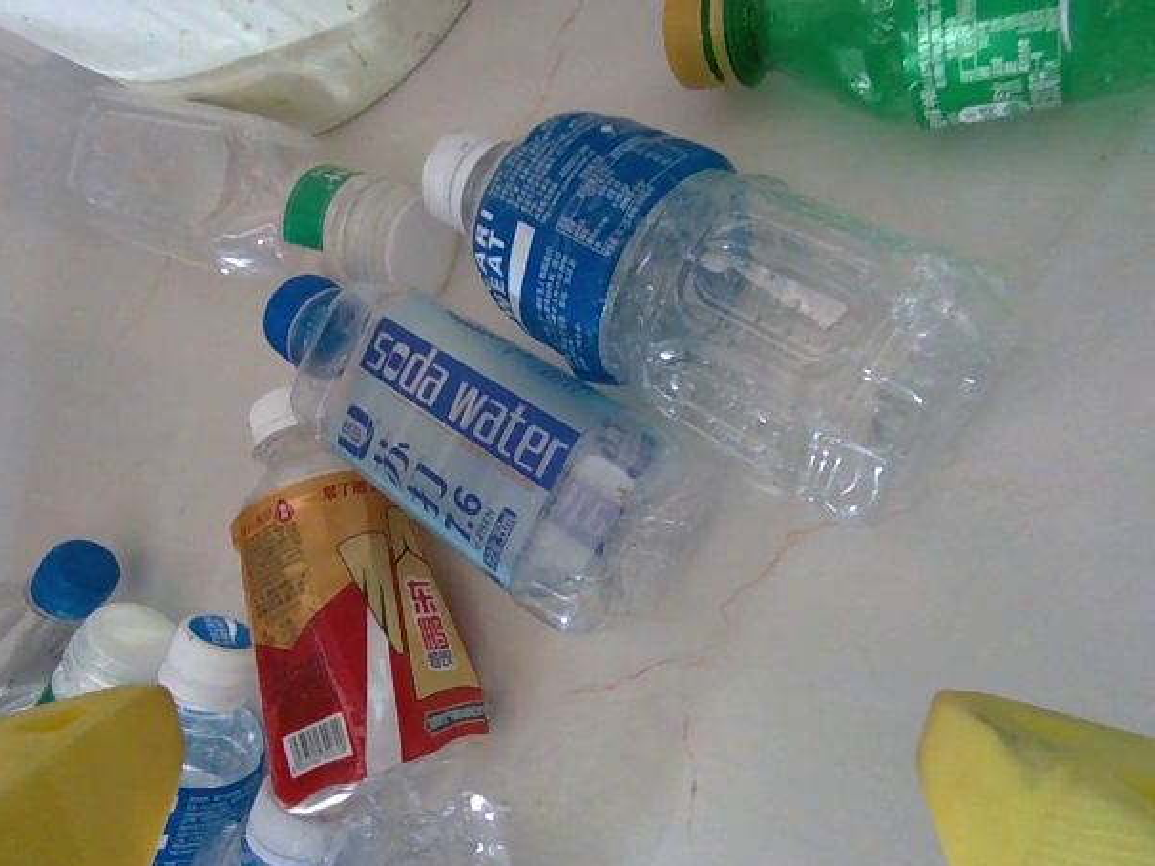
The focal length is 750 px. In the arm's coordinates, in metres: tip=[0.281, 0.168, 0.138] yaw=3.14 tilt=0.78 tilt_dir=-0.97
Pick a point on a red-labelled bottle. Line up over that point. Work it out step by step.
Red-labelled bottle: pixel (356, 639)
Where the gripper would land: (776, 644)
Gap right in the picture ≈ -0.104 m
Gap up in the picture ≈ 0.000 m
Picture right, in the arm's axes = (cos(yaw), sin(yaw)) = (cos(3.14), sin(3.14)) = (-1.000, 0.002)
Picture up, in the arm's axes = (-sin(yaw), cos(yaw)) = (-0.002, -1.000)
Move = gap right × picture right + gap up × picture up = -0.104 × (-1.000, 0.002) + 0.000 × (-0.002, -1.000) = (0.104, 0.000) m
Goal = tip + move = (0.281, 0.168) + (0.104, 0.000) = (0.385, 0.168) m
Length of the move = √(0.104² + 0.000²) = 0.104 m
Already lined up (within 0.02 m)? 0.104 ≥ 0.02, so no
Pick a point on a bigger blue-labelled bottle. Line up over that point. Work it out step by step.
Bigger blue-labelled bottle: pixel (697, 268)
Where the gripper would land: (776, 644)
Gap right in the picture ≈ -0.001 m
Gap up in the picture ≈ 0.085 m
Picture right, in the arm's axes = (cos(yaw), sin(yaw)) = (cos(3.14), sin(3.14)) = (-1.000, 0.002)
Picture up, in the arm's axes = (-sin(yaw), cos(yaw)) = (-0.002, -1.000)
Move = gap right × picture right + gap up × picture up = -0.001 × (-1.000, 0.002) + 0.085 × (-0.002, -1.000) = (0.001, -0.085) m
Goal = tip + move = (0.281, 0.168) + (0.001, -0.085) = (0.282, 0.083) m
Length of the move = √(0.001² + (-0.085)²) = 0.085 m
Already lined up (within 0.02 m)? 0.085 ≥ 0.02, so no
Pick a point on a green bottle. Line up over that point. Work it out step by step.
Green bottle: pixel (907, 46)
Where the gripper would land: (776, 644)
Gap right in the picture ≈ 0.043 m
Gap up in the picture ≈ 0.132 m
Picture right, in the arm's axes = (cos(yaw), sin(yaw)) = (cos(3.14), sin(3.14)) = (-1.000, 0.002)
Picture up, in the arm's axes = (-sin(yaw), cos(yaw)) = (-0.002, -1.000)
Move = gap right × picture right + gap up × picture up = 0.043 × (-1.000, 0.002) + 0.132 × (-0.002, -1.000) = (-0.043, -0.132) m
Goal = tip + move = (0.281, 0.168) + (-0.043, -0.132) = (0.238, 0.036) m
Length of the move = √((-0.043)² + (-0.132)²) = 0.139 m
Already lined up (within 0.02 m)? 0.139 ≥ 0.02, so no
